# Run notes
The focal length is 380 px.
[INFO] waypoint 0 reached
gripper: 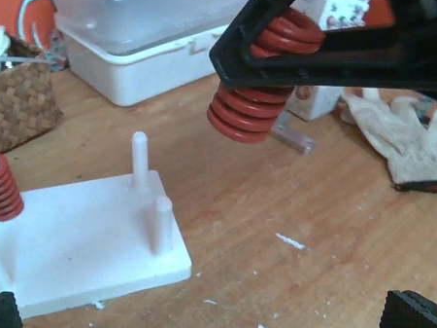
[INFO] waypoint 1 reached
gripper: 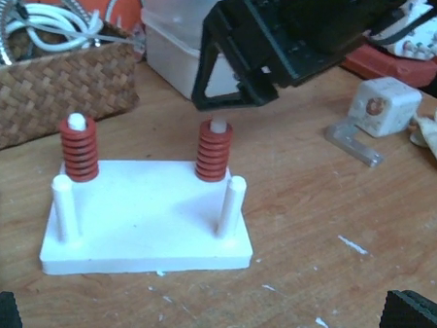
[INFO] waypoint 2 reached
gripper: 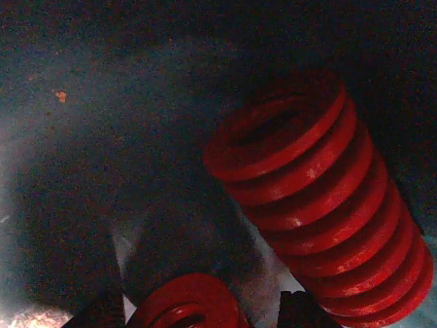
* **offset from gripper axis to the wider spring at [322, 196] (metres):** right: 0.02, up: 0.04
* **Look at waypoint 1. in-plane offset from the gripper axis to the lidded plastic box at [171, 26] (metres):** left: 0.04, up: 0.04
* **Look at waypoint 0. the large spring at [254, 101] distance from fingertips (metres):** 0.08
